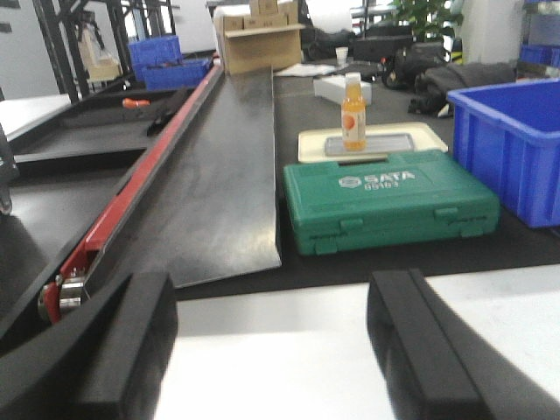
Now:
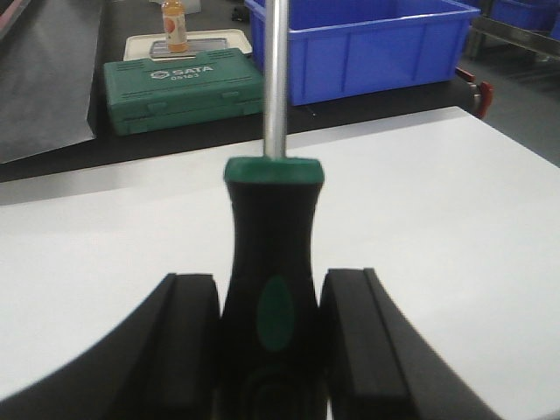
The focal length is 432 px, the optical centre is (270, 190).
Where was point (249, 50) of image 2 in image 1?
[444, 148]
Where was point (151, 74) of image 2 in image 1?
[340, 182]
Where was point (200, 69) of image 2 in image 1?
[399, 176]
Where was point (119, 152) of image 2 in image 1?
[301, 277]
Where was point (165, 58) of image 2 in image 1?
[343, 157]
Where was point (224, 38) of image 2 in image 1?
[407, 134]
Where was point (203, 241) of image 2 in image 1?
out of view
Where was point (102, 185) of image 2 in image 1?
[283, 322]
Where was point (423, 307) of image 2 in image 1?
out of view
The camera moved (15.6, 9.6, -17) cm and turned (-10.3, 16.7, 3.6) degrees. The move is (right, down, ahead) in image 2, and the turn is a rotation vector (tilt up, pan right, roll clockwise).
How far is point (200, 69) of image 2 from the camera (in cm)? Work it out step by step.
Same point in image 1: (399, 176)
Lens distortion: small
With the camera's turn undone = (399, 176) rotated by (10.3, -16.7, -3.6) degrees = (267, 95)
Disparity in x = 267 - 200 = 67 px
Pixels from centre = 267 - 270 = -3 px
Depth = (focal length · move right - pixels from centre · move ahead) / disparity = (432 · 15.6 - (-3) · (-17)) / 67 = (6739.2 - 51) / 67 = 6688.2 / 67 = 99.8 cm
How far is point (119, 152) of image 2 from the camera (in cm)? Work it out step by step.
Same point in image 1: (301, 277)
Lens distortion: small
With the camera's turn undone = (301, 277) rotated by (10.3, -16.7, -3.6) degrees = (177, 201)
Disparity in x = 177 - 119 = 58 px
Pixels from centre = 177 - 270 = -93 px
Depth = (focal length · move right - pixels from centre · move ahead) / disparity = (432 · 15.6 - (-93) · (-17)) / 58 = (6739.2 - 1581) / 58 = 5158.2 / 58 = 88.9 cm
